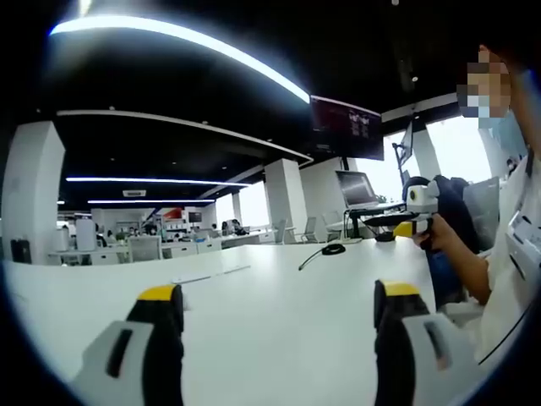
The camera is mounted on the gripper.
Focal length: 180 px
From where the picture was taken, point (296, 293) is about 0.32 m away.
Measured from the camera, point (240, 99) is 2.52 m away.
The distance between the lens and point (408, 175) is 1.25 m.
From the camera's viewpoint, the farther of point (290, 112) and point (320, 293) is point (290, 112).
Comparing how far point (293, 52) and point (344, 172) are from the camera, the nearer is point (344, 172).
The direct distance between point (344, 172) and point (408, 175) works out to 0.83 m.
